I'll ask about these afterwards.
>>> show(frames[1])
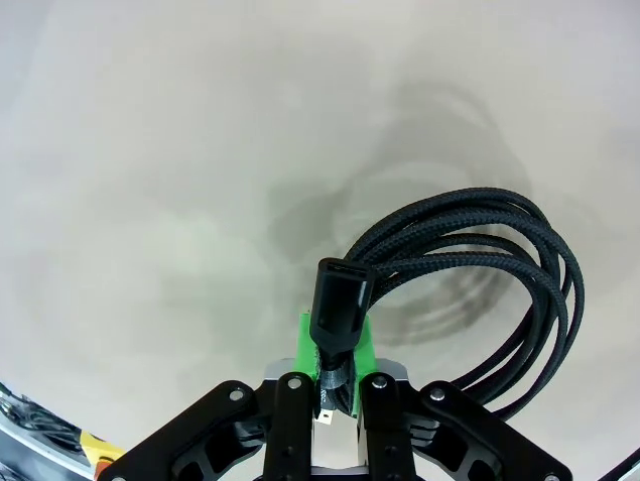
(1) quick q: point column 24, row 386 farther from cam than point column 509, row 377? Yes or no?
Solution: Yes
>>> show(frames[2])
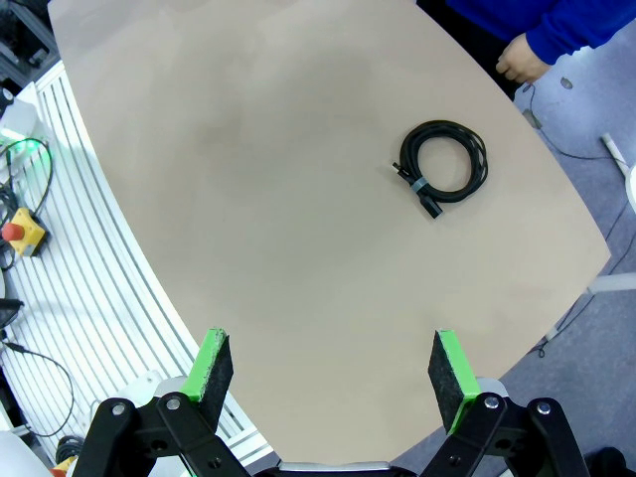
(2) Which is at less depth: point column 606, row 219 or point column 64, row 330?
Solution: point column 64, row 330
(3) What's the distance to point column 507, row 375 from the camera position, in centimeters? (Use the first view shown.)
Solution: 15.1
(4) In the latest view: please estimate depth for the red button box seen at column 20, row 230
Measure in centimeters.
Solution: 54.9
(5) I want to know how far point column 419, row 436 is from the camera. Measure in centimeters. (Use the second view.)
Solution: 42.8
